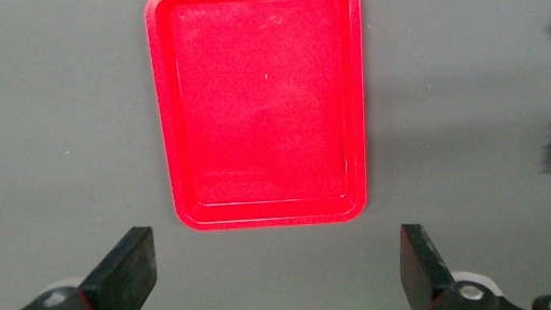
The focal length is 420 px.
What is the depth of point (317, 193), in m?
0.605
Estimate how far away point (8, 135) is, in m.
0.581
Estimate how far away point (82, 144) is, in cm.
58.5
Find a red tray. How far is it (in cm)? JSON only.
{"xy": [257, 59], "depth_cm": 55.6}
